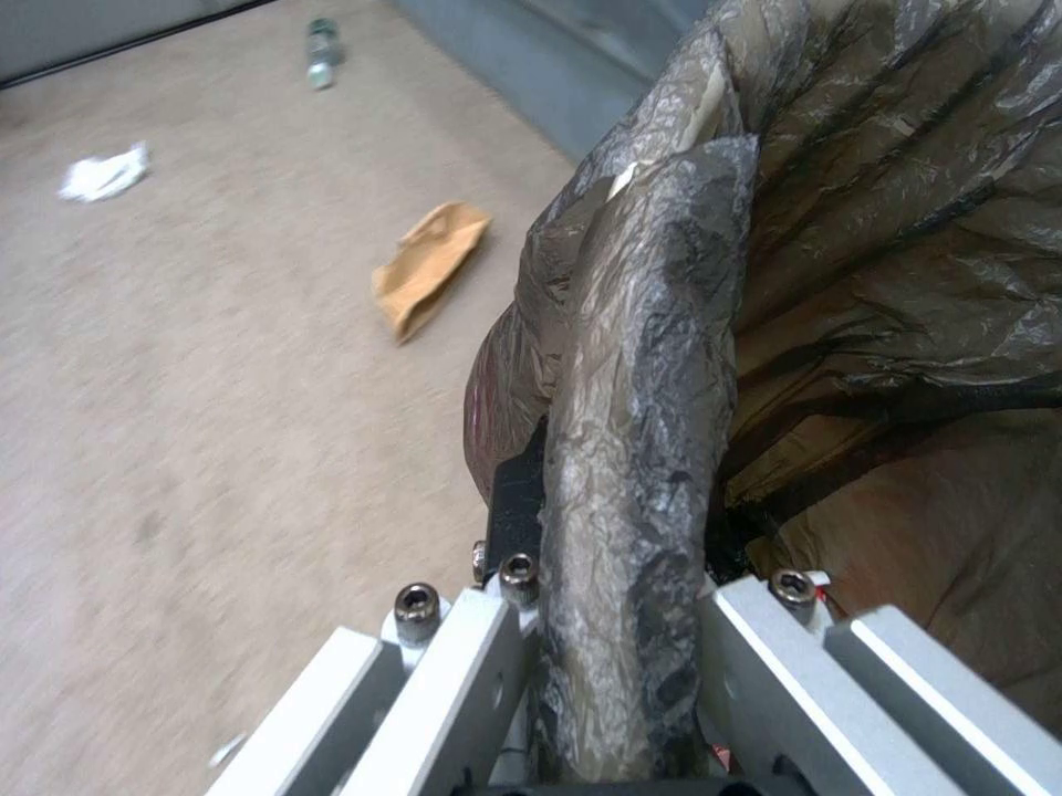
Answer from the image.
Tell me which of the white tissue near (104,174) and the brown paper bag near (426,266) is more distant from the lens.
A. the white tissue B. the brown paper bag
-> A
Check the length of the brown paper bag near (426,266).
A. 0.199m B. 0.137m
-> A
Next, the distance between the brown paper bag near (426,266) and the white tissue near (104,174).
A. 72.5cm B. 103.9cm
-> A
